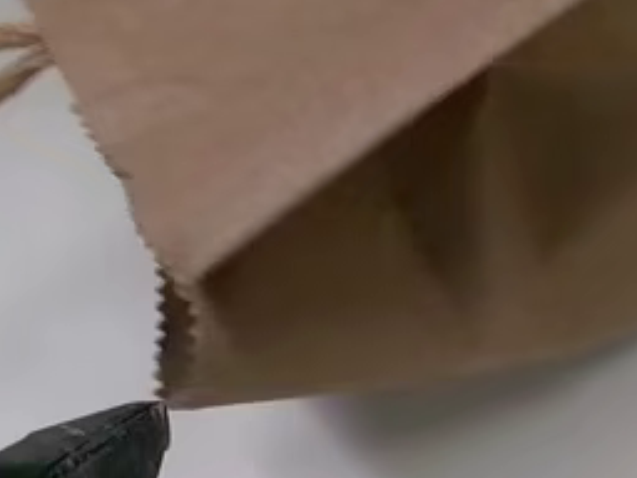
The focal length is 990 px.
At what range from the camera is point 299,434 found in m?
0.171

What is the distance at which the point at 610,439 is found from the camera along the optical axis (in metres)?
0.163

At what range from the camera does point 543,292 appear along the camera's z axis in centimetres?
12.6

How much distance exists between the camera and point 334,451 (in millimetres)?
169

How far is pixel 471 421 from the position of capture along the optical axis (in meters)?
0.169
